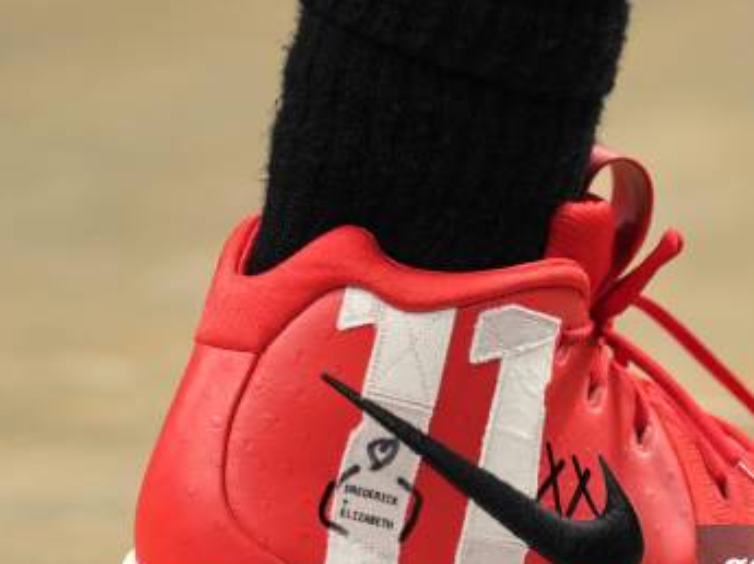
The camera is separated from the black nike swoosh logo seen at <525, 514> by 112.5 centimetres.
The distance from the camera to the red shoe lace seen at <626, 355> comes out to 119.8 centimetres.
The shoe tongue seen at <584, 239> appears at a camera distance of 114.4 centimetres.
